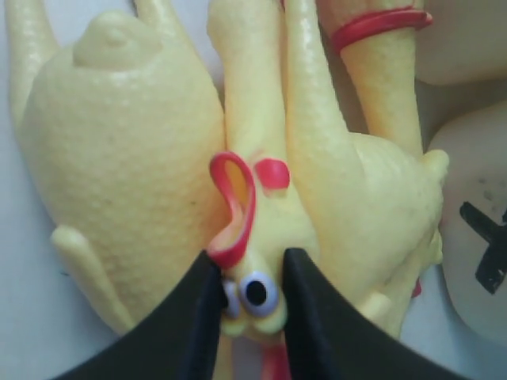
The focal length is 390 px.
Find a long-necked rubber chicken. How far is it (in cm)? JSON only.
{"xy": [131, 146], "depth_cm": 12.5}
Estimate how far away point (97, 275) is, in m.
0.14
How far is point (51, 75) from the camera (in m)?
0.13
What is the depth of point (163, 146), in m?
0.13
